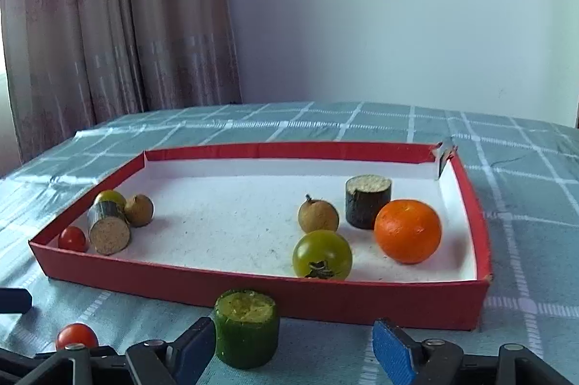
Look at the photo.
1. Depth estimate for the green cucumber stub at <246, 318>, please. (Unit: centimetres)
approx. 16.1 cm
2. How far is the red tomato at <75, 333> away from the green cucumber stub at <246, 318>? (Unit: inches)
approx. 3.9 in
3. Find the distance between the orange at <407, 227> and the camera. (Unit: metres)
approx. 0.209 m
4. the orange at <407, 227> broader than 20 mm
yes
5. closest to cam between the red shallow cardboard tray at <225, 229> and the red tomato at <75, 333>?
the red tomato
